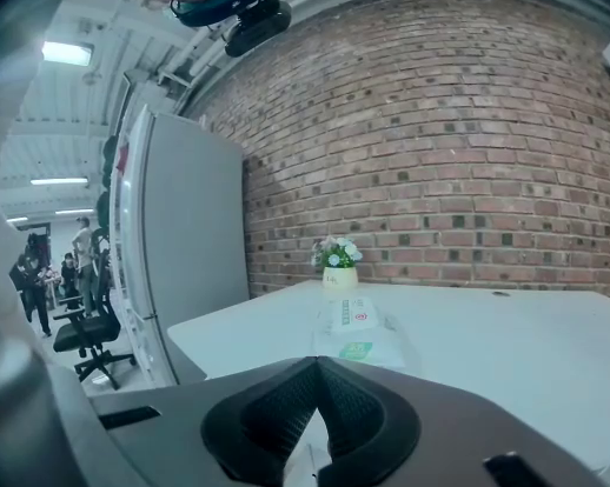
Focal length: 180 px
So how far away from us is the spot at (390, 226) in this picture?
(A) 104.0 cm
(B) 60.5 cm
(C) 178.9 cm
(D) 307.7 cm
B
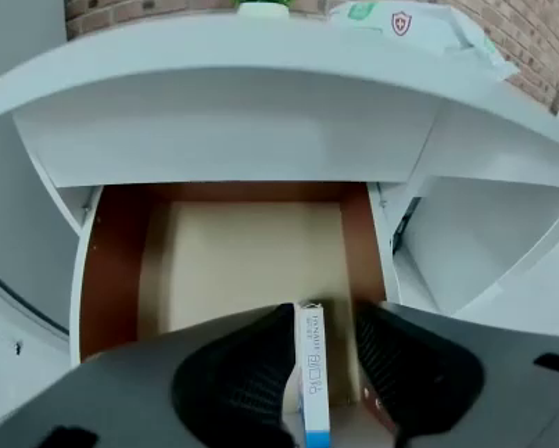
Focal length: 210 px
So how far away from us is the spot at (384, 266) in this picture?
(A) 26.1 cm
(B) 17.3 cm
B
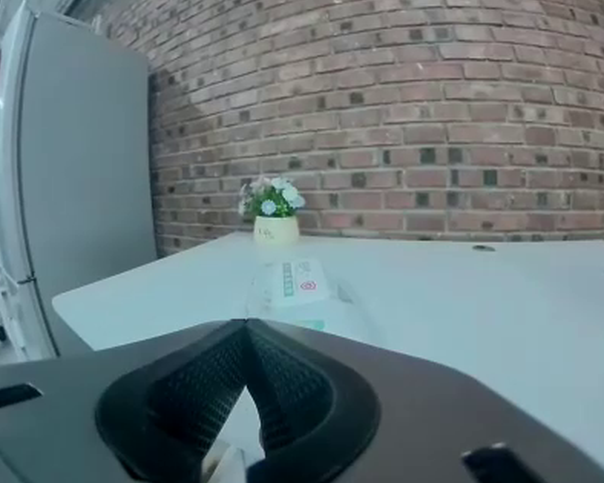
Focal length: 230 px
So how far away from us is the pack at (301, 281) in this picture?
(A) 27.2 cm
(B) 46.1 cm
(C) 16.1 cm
A
